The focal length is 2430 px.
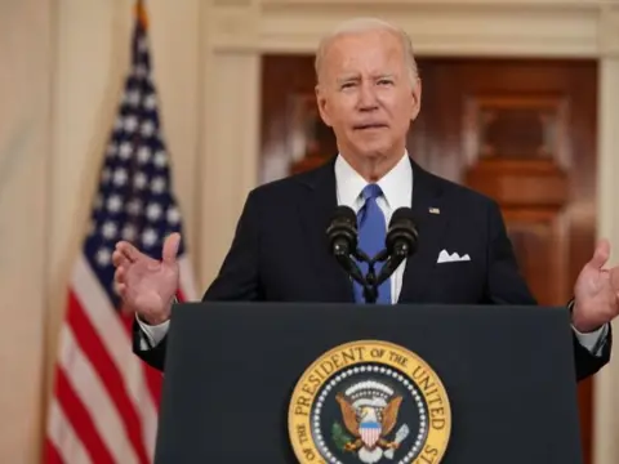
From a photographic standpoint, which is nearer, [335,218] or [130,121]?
[335,218]

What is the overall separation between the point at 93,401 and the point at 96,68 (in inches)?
61.5

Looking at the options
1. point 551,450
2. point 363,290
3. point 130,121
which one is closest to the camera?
point 551,450

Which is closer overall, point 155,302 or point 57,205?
point 155,302

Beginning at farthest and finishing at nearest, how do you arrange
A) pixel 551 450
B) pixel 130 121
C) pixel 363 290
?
pixel 130 121 > pixel 363 290 > pixel 551 450

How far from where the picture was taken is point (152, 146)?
9957 mm

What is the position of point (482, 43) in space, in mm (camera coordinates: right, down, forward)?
(759, -827, 10636)

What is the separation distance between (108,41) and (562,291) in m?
2.27

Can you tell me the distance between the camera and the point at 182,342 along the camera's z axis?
3675 mm

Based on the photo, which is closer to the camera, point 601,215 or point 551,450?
point 551,450

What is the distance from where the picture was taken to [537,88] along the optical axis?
10.8 meters

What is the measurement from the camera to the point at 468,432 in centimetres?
355

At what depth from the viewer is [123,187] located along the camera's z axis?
9.88 meters

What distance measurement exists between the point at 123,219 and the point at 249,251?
5.17m

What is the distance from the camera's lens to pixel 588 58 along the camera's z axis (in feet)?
34.8

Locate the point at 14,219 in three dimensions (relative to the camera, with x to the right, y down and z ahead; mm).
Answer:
(-1228, -51, 10141)

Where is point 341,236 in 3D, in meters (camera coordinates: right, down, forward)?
(0.05, 0.01, 3.96)

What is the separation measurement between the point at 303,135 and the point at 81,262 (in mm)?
1498

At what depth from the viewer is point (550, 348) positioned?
3640 mm

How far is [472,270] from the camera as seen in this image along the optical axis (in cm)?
461

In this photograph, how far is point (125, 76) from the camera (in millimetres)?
10240

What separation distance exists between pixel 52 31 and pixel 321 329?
6.88 meters

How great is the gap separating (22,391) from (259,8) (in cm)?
197
